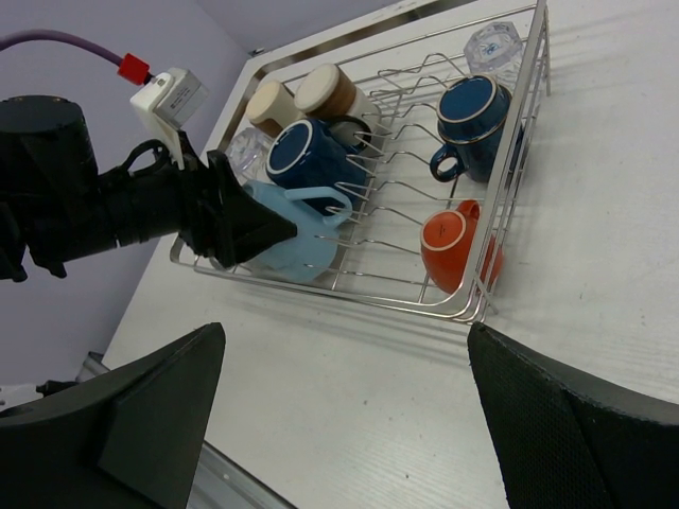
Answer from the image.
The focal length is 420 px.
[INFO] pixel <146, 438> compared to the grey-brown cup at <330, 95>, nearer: pixel <146, 438>
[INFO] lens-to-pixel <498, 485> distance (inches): 12.1
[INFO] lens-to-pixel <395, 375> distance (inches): 15.5
